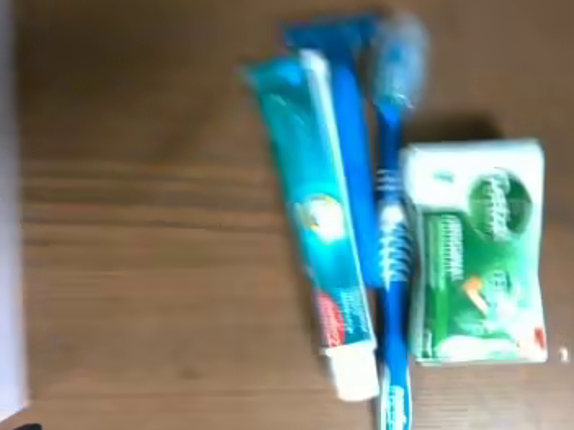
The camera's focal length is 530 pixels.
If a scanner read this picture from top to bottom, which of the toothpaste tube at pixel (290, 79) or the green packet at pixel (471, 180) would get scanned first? The toothpaste tube
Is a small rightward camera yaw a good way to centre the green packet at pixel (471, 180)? Yes
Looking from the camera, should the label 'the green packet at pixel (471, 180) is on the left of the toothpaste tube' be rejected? Yes
